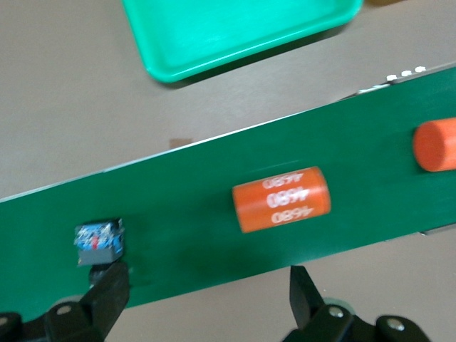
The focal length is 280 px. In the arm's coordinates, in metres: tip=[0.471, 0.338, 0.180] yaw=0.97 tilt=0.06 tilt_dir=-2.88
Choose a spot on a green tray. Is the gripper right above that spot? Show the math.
Green tray: pixel (186, 37)
Going straight down, the gripper lands at: (223, 221)
Error right in the image ~ -0.046 m
Error up in the image ~ 0.209 m
Image right, in the arm's axes = (cos(yaw), sin(yaw)) = (cos(0.97), sin(0.97)) = (0.565, 0.825)
Image up, in the arm's axes = (-sin(yaw), cos(yaw)) = (-0.825, 0.565)
Move = error right * image right + error up * image up = -0.046 * (0.565, 0.825) + 0.209 * (-0.825, 0.565) = (-0.198, 0.080) m
Goal = tip + move = (0.471, 0.338) + (-0.198, 0.080) = (0.273, 0.418) m
Length of the move = sqrt((-0.198)**2 + 0.080**2) = 0.214 m
Lined up (within 0.02 m)? 0.214 >= 0.02, so no
